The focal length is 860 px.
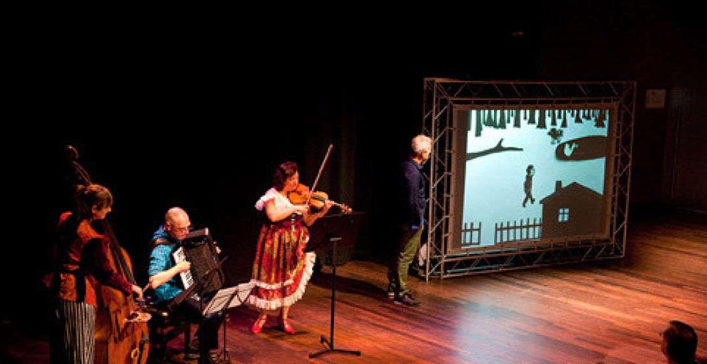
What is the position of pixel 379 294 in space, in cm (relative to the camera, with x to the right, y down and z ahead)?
(24, 103, 786)

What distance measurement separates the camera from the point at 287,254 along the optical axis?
6.35 m

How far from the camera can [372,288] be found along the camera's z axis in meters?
8.05

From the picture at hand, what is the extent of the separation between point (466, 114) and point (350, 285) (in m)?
1.96

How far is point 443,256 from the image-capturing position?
8.28 m

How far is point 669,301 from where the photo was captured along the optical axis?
7.68m

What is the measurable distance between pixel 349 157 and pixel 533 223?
2022 millimetres

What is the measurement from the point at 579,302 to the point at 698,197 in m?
5.93

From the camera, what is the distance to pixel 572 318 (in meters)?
7.15

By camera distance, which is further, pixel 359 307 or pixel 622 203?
pixel 622 203

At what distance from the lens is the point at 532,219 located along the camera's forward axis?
8797 millimetres

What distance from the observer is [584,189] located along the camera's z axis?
9.06 m

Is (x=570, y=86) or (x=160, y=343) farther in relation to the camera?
(x=570, y=86)

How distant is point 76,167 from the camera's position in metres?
4.70

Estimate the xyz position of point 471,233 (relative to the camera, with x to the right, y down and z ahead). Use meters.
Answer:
(1.16, 0.50, 8.39)

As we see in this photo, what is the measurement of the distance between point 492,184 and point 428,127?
0.92 metres

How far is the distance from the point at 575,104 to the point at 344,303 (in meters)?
3.22

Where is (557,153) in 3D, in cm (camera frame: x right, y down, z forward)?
(210, -30, 880)

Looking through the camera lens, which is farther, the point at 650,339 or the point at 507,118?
the point at 507,118

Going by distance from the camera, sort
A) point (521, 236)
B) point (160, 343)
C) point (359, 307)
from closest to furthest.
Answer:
point (160, 343)
point (359, 307)
point (521, 236)

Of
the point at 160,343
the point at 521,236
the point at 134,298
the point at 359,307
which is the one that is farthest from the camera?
the point at 521,236

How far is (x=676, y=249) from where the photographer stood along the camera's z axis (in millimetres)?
9888

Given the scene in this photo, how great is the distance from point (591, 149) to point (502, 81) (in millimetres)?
1604
